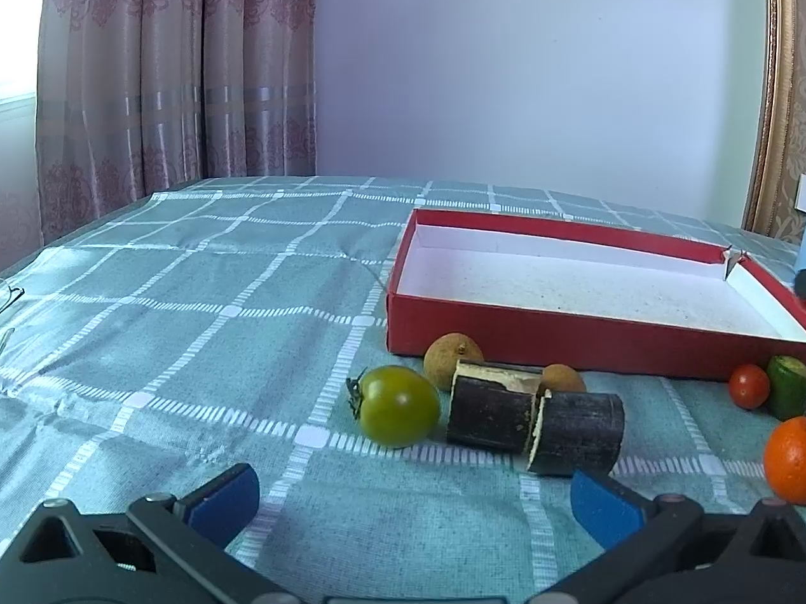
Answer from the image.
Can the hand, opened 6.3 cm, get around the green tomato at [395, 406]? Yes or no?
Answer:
Yes
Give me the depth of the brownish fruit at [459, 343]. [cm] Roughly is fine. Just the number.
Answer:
22
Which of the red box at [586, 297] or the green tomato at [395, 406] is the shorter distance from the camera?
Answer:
green tomato
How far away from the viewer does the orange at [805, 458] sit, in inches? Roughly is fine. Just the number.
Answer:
6
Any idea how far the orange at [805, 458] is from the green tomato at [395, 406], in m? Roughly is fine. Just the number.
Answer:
0.18
